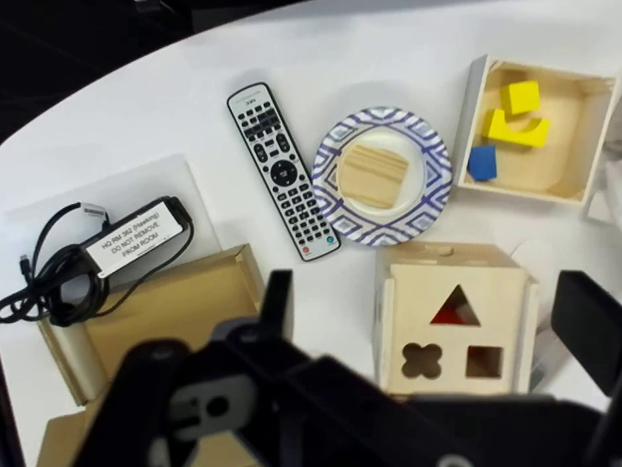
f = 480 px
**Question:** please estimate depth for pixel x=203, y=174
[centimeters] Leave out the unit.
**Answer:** 57.2

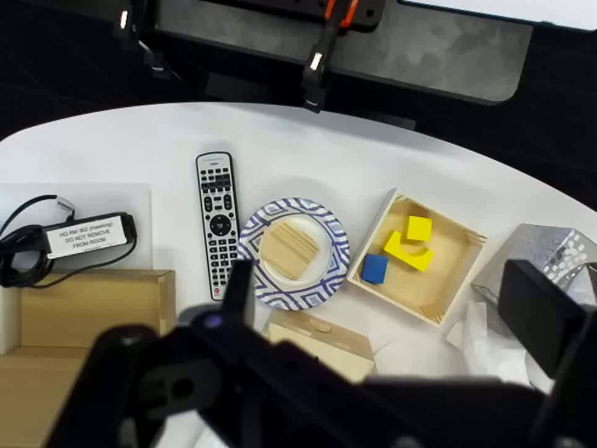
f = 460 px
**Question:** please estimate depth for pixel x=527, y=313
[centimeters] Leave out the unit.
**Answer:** 14.5

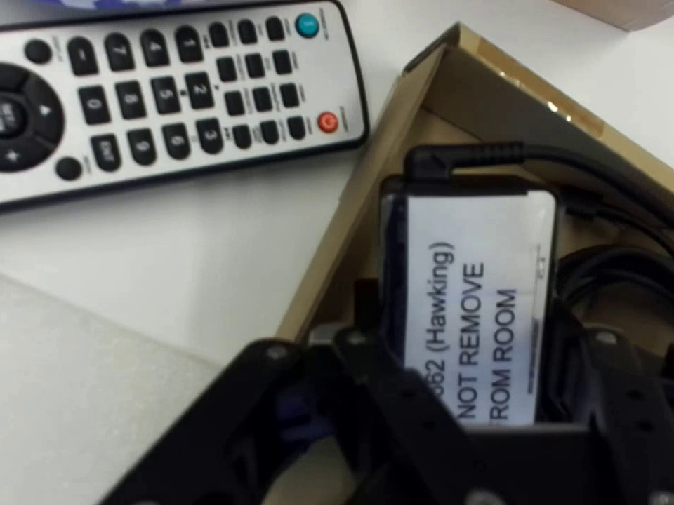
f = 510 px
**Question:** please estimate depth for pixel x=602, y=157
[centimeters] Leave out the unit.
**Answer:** 18.9

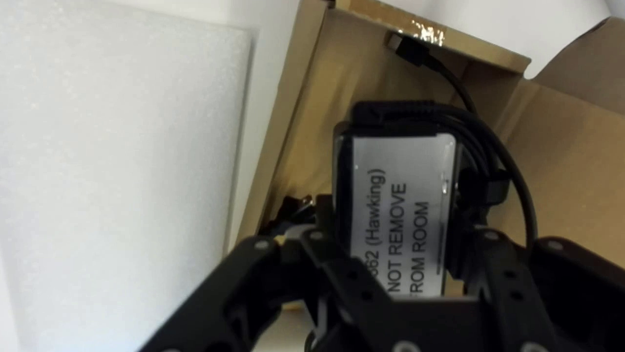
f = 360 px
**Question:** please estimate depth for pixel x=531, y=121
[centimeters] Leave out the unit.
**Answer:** 20.2

